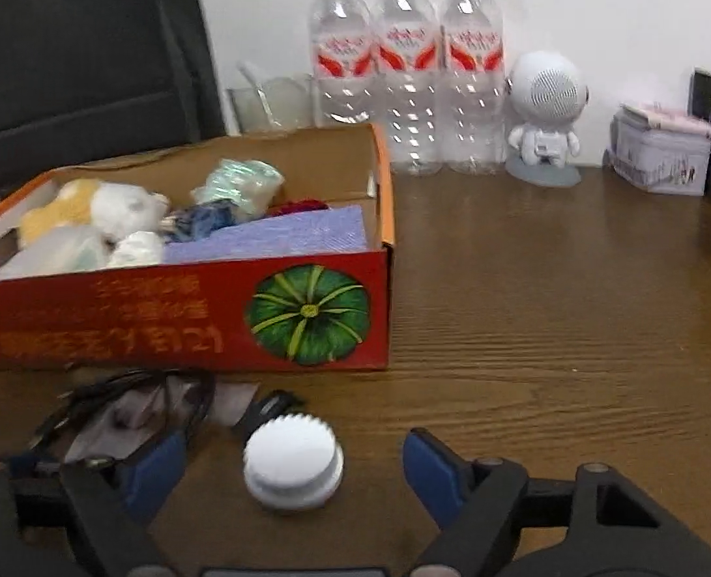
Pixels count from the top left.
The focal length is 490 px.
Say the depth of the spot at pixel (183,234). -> It's about 34.8 cm away.
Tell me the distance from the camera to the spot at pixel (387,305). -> Looks like 22.3 cm.
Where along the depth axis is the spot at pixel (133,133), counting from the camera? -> Somewhere near 40.7 cm.
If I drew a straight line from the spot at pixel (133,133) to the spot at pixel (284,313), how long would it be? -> It's about 29.8 cm.
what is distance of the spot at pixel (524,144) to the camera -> Roughly 46.9 cm from the viewpoint.
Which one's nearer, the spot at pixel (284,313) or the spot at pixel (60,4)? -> That would be the spot at pixel (284,313).
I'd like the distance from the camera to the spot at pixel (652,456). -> Depth: 18.5 cm.
